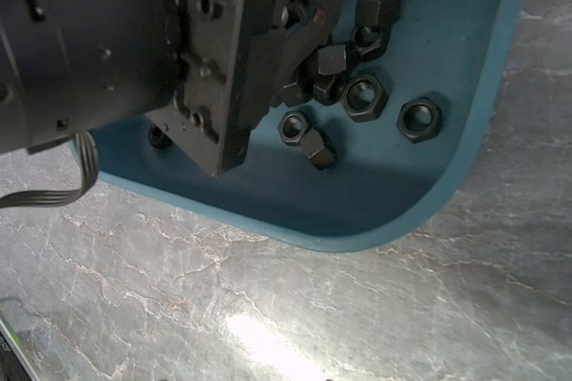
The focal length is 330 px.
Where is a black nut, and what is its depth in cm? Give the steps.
Pixel: (365, 95)
Endpoints: (352, 79), (376, 118)
Apparent size = sqrt((376 - 352)^2 + (118 - 79)^2) = 46 px
Physical size ≈ 2.4 cm
Depth = focal length * physical size / apparent size = 330 * 2.4 / 46 = 17.2 cm
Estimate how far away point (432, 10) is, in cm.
16.4
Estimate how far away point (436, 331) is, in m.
0.158
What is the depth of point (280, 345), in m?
0.201
